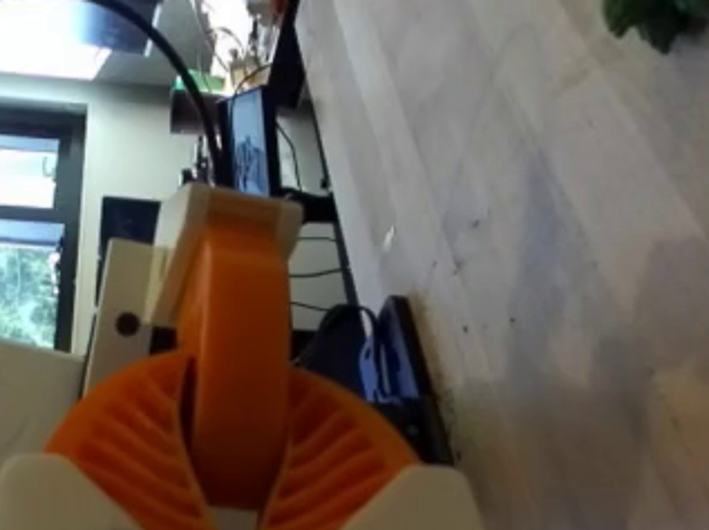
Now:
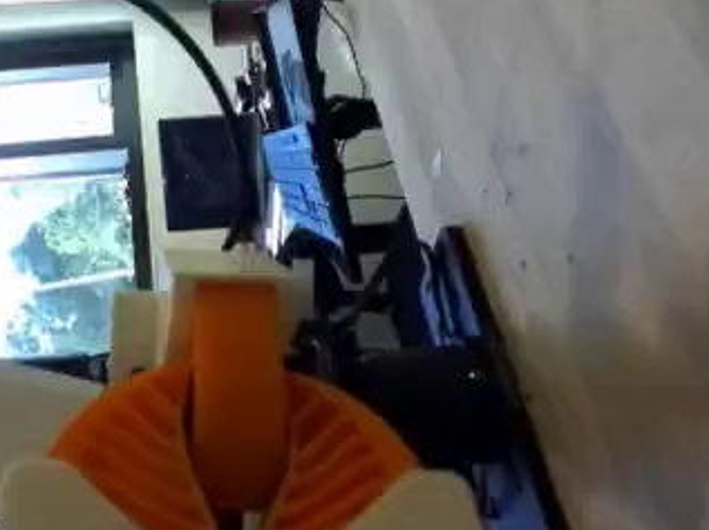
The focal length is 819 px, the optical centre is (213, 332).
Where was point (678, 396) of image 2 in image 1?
[607, 439]
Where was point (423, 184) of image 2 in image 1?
[372, 260]
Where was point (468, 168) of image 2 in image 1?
[419, 244]
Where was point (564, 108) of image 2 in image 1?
[518, 186]
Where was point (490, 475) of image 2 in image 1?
hidden
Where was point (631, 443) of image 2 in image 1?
[558, 488]
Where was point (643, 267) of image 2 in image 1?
[581, 323]
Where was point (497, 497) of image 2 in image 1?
out of view
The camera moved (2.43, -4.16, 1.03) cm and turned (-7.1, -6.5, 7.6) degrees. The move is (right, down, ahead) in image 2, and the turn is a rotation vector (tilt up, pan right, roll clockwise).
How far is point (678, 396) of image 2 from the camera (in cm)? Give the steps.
In image 1: (607, 439)
Lens distortion: small
Corrected for the turn = (607, 439) rotated by (7.1, 6.5, -7.6) degrees = (731, 278)
Disparity in y = 278 − 396 = -118 px
Pixels from centre = 278 − 332 = -54 px
Depth = (focal length × move down − pixels from centre × move ahead) ÷ disparity = (819 × (-4.16) − (-54) × 1.03) ÷ (-118) = (-3407.04 − (-55.62)) ÷ (-118) = -3351.42 ÷ (-118) = 28.4 cm
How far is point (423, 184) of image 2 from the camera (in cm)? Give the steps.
In image 1: (372, 260)
Lens distortion: small
Corrected for the turn = (372, 260) rotated by (7.1, 6.5, -7.6) degrees = (457, 125)
Disparity in y = 125 − 184 = -59 px
Pixels from centre = 125 − 332 = -207 px
Depth = (focal length × move down − pixels from centre × move ahead) ÷ disparity = (819 × (-4.16) − (-207) × 1.03) ÷ (-59) = (-3407.04 − (-213.21)) ÷ (-59) = -3193.83 ÷ (-59) = 54.1 cm
